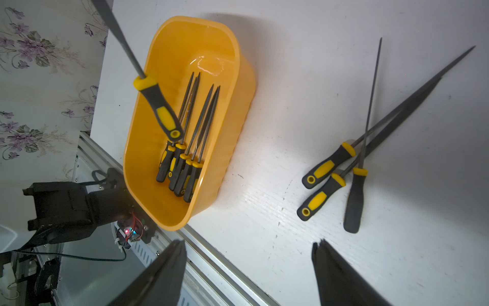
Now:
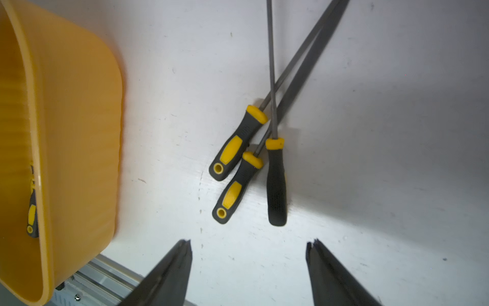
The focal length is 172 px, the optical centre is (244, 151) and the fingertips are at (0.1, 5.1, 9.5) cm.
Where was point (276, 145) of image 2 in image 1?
[362, 172]
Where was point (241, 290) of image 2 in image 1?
[301, 281]
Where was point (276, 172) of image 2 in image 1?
[357, 192]
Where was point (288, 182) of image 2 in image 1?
[365, 201]
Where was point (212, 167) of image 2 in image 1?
[305, 177]
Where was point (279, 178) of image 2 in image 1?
[359, 197]
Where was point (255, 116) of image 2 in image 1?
[347, 150]
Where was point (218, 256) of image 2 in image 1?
[288, 248]
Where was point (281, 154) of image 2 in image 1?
[364, 180]
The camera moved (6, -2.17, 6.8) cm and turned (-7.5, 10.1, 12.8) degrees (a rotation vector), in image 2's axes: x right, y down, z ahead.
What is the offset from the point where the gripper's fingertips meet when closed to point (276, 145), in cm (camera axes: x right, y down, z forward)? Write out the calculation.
In image 1: (362, 172)
Lens distortion: small
Corrected for the turn = (362, 172) rotated by (7.5, -10.1, -12.8) degrees = (321, 128)
Parallax in x = 321 - 276 = 45 px
Pixels from centre = 321 - 244 = 77 px
Depth = (focal length · move right - pixels from centre · move ahead) / parallax = (172 · 6 - 77 · 6.8) / 45 = (1032 - 523.6) / 45 = 508.4 / 45 = 11.3 cm
Right of the camera = (x - centre x) · depth / focal length = (276 - 244) · 11.3 / 172 = 2.1 cm
Down from the camera = (y - centre y) · depth / focal length = (145 - 151) · 11.3 / 172 = -0.4 cm
Offset = (right, down, depth) - fingertips = (2.1, -0.4, 11.3) - (0.1, 5.1, 9.5) = (2.0, -5.5, 1.8) cm
Would closing now pinch that exact spot? no
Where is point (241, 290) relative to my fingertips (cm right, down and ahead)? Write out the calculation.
In image 1: (301, 281)
Lens distortion: small
Corrected for the turn = (301, 281) rotated by (7.5, -10.1, -12.8) degrees = (287, 233)
Parallax in y = 233 - 290 = -57 px
Pixels from centre = 233 - 151 = 82 px
Depth = (focal length · move down - pixels from centre · move ahead) / parallax = (172 · (-2.17) - 82 · 6.8) / (-57) = (-373.24 - 557.6) / (-57) = -930.84 / (-57) = 16.3 cm
Right of the camera ≈ -0.4 cm
Down from the camera ≈ 12.3 cm
Offset = (right, down, depth) - fingertips = (-0.4, 12.3, 16.3) - (0.1, 5.1, 9.5) = (-0.5, 7.2, 6.8) cm
Would closing now pinch that exact spot? no
